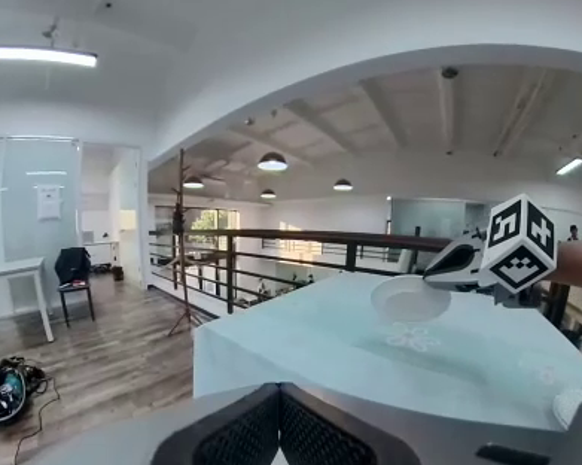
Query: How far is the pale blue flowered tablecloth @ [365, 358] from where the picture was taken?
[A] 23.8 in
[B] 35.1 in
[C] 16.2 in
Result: C
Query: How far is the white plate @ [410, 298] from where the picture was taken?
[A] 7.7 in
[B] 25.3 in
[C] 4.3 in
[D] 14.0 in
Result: D
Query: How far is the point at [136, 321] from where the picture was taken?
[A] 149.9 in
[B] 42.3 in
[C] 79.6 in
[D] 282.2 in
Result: C
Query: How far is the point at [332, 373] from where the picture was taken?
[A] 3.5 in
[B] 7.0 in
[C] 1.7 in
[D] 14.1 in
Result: D
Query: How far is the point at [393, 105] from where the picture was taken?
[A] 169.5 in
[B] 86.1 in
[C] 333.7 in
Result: A
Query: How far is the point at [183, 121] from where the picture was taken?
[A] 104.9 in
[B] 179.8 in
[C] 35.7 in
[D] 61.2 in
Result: A
